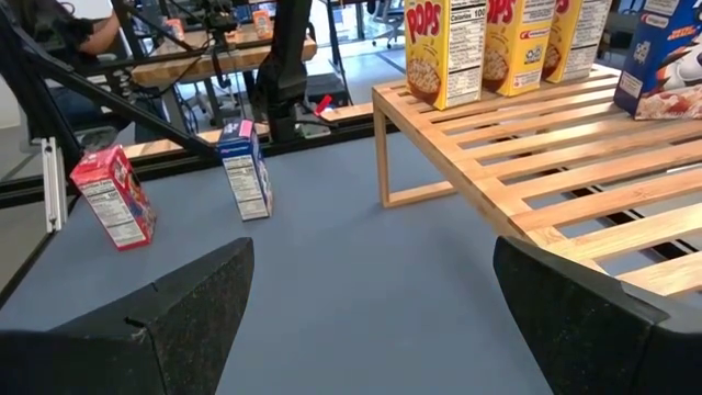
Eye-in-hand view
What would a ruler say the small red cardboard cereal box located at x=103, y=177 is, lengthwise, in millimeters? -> 131 mm
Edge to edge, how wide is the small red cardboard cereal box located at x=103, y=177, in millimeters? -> 65 mm
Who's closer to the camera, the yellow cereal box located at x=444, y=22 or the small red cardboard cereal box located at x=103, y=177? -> the yellow cereal box
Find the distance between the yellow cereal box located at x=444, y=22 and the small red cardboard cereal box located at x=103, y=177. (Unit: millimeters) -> 413 mm
